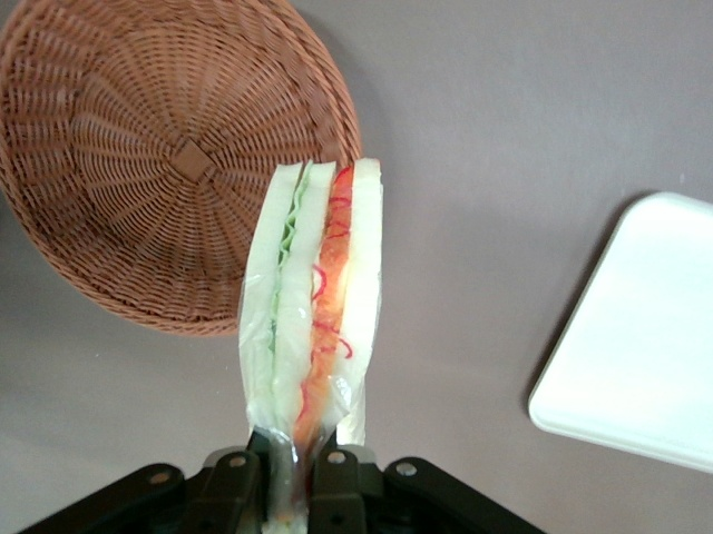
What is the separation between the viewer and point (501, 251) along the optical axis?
40.8 centimetres

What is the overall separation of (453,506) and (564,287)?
371 millimetres

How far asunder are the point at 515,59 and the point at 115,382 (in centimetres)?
50.9

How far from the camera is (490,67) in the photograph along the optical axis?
35.3cm

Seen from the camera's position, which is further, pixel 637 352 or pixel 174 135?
pixel 637 352

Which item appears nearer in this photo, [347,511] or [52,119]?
[347,511]

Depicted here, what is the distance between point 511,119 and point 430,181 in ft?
0.28

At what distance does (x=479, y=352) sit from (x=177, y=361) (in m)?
0.32

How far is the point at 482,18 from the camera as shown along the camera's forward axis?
342 mm

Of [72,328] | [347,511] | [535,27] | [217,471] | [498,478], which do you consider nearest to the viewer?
[347,511]

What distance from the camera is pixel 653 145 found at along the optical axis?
0.37 metres

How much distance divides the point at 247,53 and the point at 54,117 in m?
0.17

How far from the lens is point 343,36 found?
13.69 inches

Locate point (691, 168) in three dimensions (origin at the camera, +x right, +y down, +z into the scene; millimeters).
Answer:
(291, -91, 376)

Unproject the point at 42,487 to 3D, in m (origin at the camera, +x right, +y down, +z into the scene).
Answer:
(-0.391, 0.266, 0.531)

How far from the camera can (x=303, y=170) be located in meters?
0.18

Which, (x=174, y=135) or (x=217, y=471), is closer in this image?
(x=217, y=471)

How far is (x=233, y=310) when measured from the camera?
38.5 centimetres

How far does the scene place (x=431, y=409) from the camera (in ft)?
1.55

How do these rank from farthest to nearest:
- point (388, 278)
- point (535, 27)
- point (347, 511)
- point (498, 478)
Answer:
point (498, 478) > point (388, 278) > point (535, 27) > point (347, 511)

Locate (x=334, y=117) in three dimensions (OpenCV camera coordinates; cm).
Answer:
(-1.8, -11.4, 31.5)

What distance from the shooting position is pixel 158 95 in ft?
1.16

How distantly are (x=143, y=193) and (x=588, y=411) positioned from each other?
1.639ft
